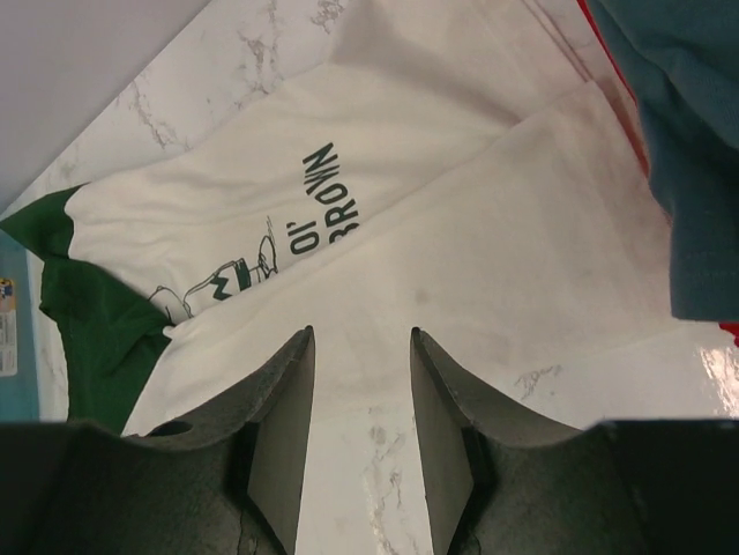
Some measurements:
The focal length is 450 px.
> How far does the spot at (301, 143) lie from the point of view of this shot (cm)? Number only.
36.1
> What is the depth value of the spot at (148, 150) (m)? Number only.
0.473
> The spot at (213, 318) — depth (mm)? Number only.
404
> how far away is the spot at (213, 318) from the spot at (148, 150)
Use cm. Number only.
20.6
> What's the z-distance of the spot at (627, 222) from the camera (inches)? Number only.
9.5
